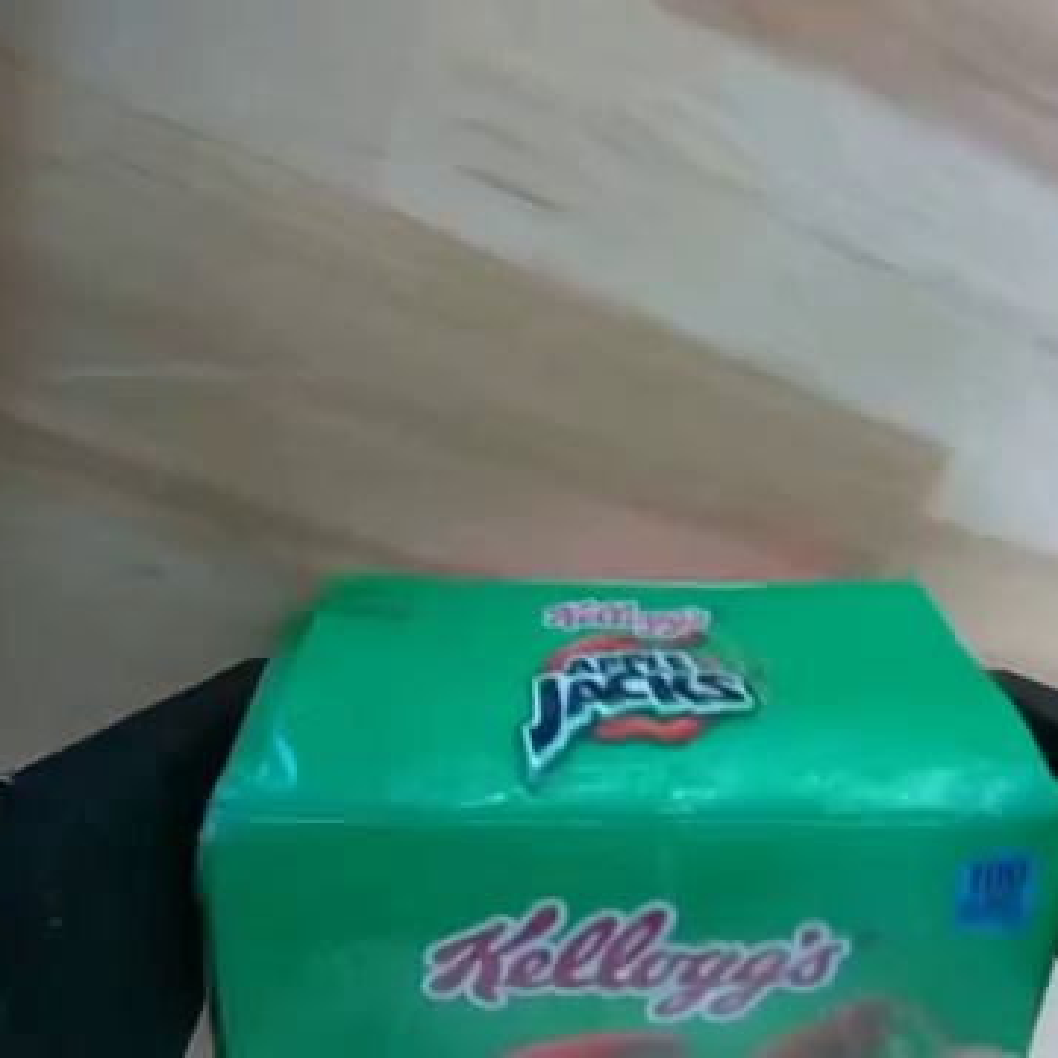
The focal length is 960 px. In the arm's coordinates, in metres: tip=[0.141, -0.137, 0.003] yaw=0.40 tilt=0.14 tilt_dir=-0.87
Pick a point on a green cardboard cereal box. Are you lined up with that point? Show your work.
Green cardboard cereal box: pixel (627, 821)
Where the gripper would land: (628, 703)
Gap right in the picture: about -0.004 m
Gap up in the picture: about 0.011 m (as if seen from straight overhead; perspective puts the point's pixel below the landing spot)
Picture right, in the arm's axes = (cos(yaw), sin(yaw)) = (cos(0.40), sin(0.40)) = (0.921, 0.389)
Picture up, in the arm's axes = (-sin(yaw), cos(yaw)) = (-0.389, 0.921)
Move = gap right * picture right + gap up * picture up = -0.004 * (0.921, 0.389) + 0.011 * (-0.389, 0.921) = (-0.008, 0.009) m
New position = tip + move = (0.141, -0.137) + (-0.008, 0.009) = (0.133, -0.128) m
Distance to move = sqrt((-0.008)^2 + 0.009^2) = 0.012 m
Lined up (within 0.02 m)? 0.012 < 0.02, so yes
